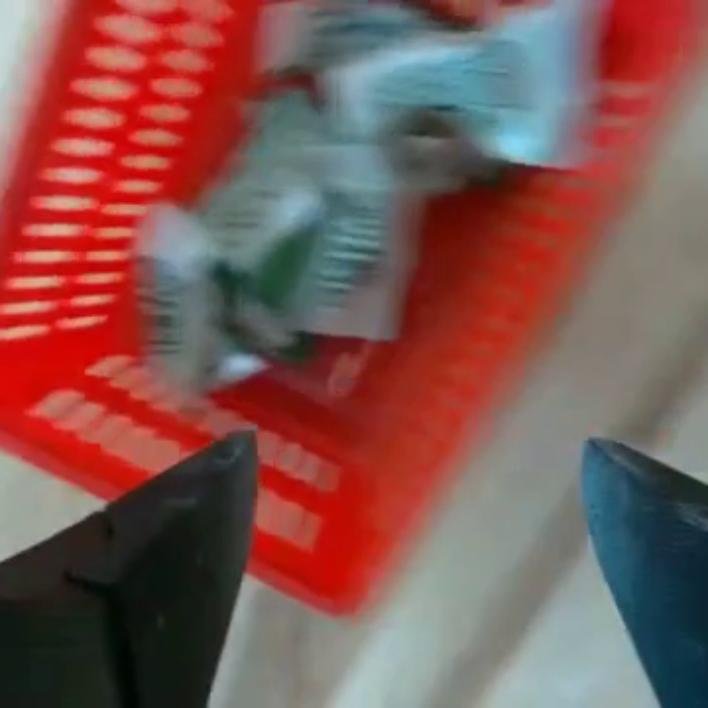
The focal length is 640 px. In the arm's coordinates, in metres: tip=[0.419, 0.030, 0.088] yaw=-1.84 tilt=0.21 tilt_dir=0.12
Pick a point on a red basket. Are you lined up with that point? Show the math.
Red basket: at (134, 120)
Where the gripper would land: (430, 384)
Error right in the image ≈ -0.075 m
Error up in the image ≈ 0.072 m
Image right, in the arm's axes = (cos(yaw), sin(yaw)) = (cos(-1.84), sin(-1.84)) = (-0.266, -0.964)
Image up, in the arm's axes = (-sin(yaw), cos(yaw)) = (0.964, -0.266)
Move = error right × image right + error up × image up = -0.075 × (-0.266, -0.964) + 0.072 × (0.964, -0.266) = (0.089, 0.053) m
Target = tip + move = (0.419, 0.030) + (0.089, 0.053) = (0.508, 0.083) m
Length of the move = √(0.089² + 0.053²) = 0.104 m
Lined up (within 0.02 m)? 0.104 ≥ 0.02, so no
